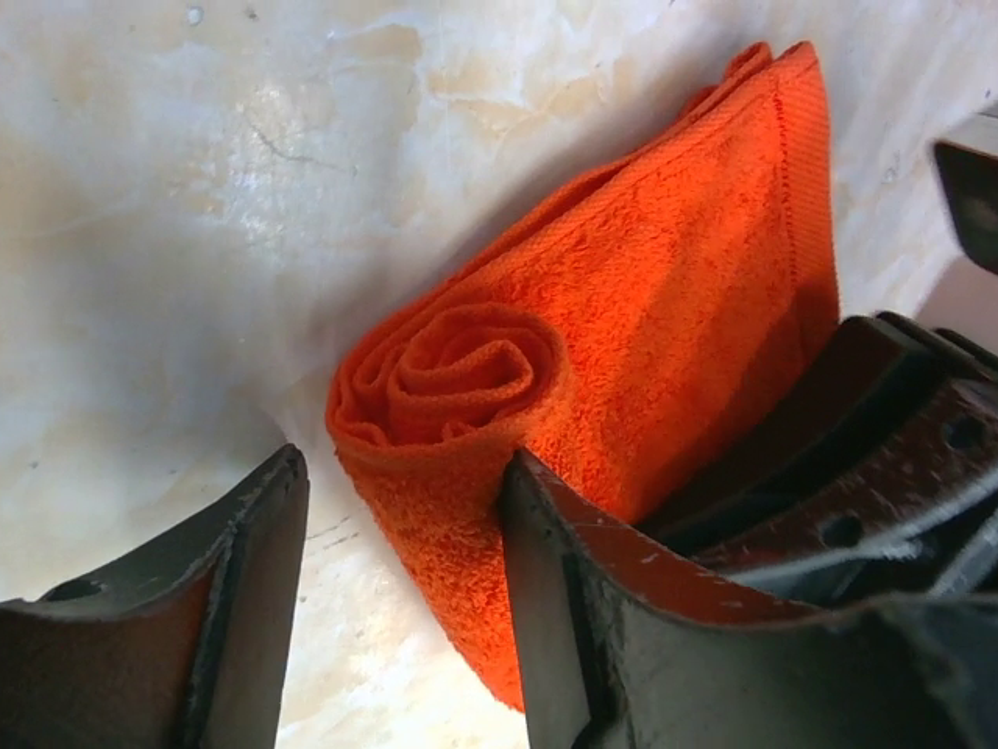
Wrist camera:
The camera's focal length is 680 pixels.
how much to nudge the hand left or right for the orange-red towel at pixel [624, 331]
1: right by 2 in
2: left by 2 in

1

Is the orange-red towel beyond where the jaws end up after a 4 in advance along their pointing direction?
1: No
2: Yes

1

